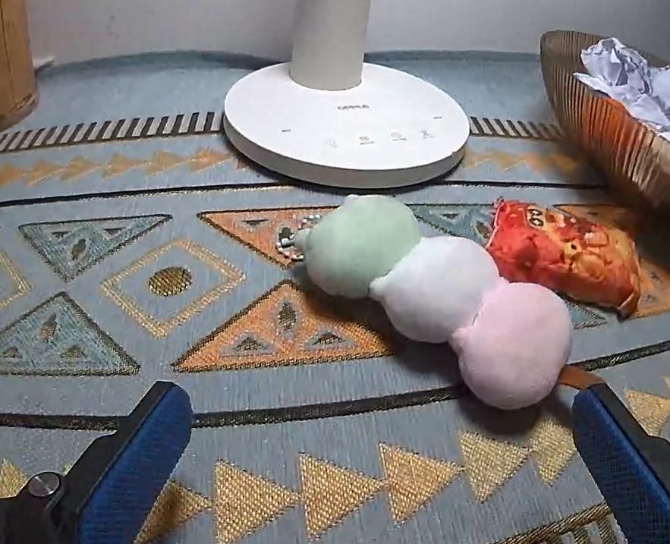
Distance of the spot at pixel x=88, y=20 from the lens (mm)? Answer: about 298 millimetres
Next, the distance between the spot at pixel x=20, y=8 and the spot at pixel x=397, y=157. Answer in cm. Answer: about 29.0 centimetres
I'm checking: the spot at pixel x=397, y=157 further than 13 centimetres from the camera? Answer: yep
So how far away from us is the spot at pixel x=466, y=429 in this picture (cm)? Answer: about 15.2 centimetres
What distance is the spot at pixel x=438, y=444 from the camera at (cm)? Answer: about 14.7 centimetres
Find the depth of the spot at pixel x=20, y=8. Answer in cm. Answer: about 23.6 centimetres
